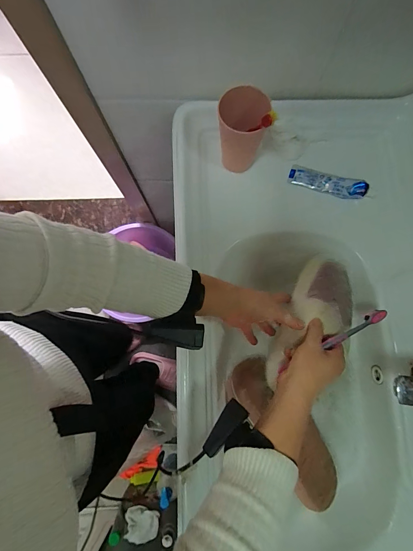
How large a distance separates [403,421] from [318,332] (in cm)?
23.5

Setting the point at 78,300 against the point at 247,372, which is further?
the point at 247,372

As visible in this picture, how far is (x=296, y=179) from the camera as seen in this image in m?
0.53

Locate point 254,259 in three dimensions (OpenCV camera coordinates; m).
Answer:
(0.097, -0.032, 0.566)

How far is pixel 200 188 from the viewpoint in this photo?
54.7 cm

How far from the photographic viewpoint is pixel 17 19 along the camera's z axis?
0.41 metres

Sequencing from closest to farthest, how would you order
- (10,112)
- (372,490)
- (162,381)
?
(372,490) < (162,381) < (10,112)

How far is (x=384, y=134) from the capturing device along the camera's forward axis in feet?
1.74

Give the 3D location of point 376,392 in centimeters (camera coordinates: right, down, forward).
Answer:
(31.8, 21.7, 51.5)

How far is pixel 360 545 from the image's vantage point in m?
0.43

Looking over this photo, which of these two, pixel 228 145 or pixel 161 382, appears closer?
pixel 228 145

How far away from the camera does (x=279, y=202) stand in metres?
0.55

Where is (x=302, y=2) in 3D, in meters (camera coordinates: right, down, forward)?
(0.135, -0.382, 0.392)

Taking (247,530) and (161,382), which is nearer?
(247,530)

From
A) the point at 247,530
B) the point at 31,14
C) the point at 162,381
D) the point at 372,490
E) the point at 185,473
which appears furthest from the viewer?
the point at 162,381

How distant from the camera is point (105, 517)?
1024 millimetres

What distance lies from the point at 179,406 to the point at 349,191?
476 millimetres

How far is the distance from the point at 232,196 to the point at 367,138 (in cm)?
28.5

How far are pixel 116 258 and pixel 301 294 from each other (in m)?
0.32

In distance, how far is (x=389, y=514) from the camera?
1.395 ft

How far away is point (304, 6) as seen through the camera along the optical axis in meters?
0.40

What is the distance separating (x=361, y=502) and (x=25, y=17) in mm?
908

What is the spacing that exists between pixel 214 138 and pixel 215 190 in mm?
102
